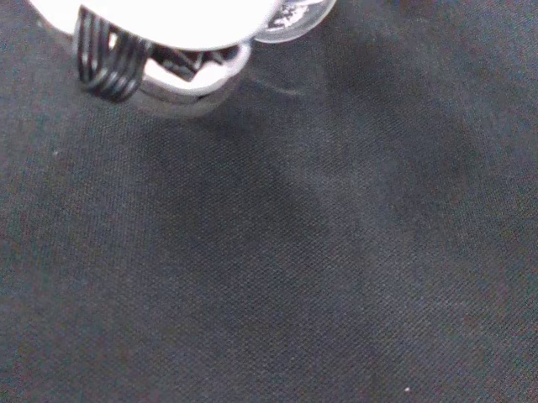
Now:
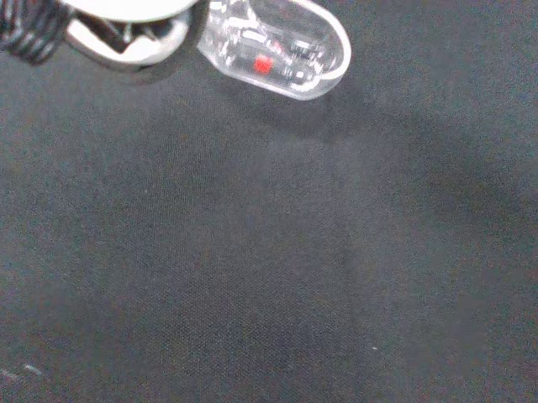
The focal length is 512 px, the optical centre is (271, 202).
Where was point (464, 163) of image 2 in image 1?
[511, 121]
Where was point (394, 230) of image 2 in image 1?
[423, 212]
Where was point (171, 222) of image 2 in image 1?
[94, 199]
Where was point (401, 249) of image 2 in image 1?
[435, 239]
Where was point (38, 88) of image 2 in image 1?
out of view
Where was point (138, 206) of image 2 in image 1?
[42, 176]
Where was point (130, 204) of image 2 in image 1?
[30, 173]
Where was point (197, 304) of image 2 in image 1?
[130, 325]
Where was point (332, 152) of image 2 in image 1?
[332, 104]
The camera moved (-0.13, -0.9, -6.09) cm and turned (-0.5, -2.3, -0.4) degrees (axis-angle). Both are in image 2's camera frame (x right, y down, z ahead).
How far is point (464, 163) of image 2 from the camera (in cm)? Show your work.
In image 1: (511, 121)
Lens distortion: small
Corrected for the turn = (511, 121) rotated by (0.5, 2.3, 0.4) degrees = (538, 117)
Disparity in x = 538 - 464 = 74 px
Pixels from centre = 538 - 271 = 267 px
Depth = (focal length × move right - pixels from centre × move ahead) / disparity = (512 × (-0.13) - 267 × (-6.09)) / 74 = (-66.56 - (-1626.03)) / 74 = 1559.47 / 74 = 21.1 cm
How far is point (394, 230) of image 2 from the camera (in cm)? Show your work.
In image 1: (423, 212)
Lens distortion: small
Corrected for the turn = (423, 212) rotated by (0.5, 2.3, 0.4) degrees = (446, 209)
Disparity in x = 446 - 394 = 52 px
Pixels from centre = 446 - 271 = 175 px
Depth = (focal length × move right - pixels from centre × move ahead) / disparity = (512 × (-0.13) - 175 × (-6.09)) / 52 = (-66.56 - (-1065.75)) / 52 = 999.19 / 52 = 19.2 cm
